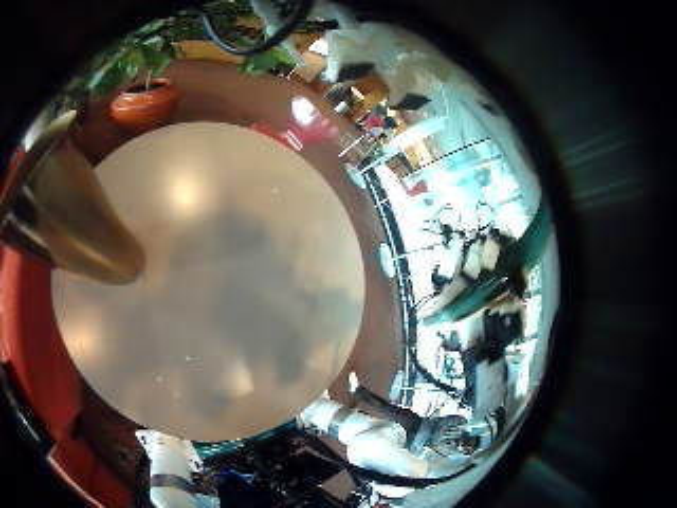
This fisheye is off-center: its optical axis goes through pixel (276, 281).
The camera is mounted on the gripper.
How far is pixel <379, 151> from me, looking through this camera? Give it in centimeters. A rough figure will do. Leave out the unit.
219
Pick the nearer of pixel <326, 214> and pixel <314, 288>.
pixel <314, 288>
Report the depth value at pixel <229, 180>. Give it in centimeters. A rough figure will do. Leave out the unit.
35
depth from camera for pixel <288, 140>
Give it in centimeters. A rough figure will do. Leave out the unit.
104
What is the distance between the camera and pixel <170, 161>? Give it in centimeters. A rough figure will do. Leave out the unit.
28
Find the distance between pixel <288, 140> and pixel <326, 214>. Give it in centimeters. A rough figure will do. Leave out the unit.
110
